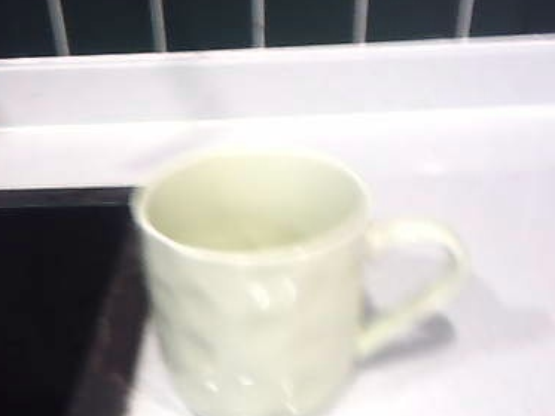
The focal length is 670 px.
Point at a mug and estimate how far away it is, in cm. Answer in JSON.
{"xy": [259, 238], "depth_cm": 30.0}
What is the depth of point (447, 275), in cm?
26.8
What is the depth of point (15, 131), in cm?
55.8
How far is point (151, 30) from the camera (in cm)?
52.5
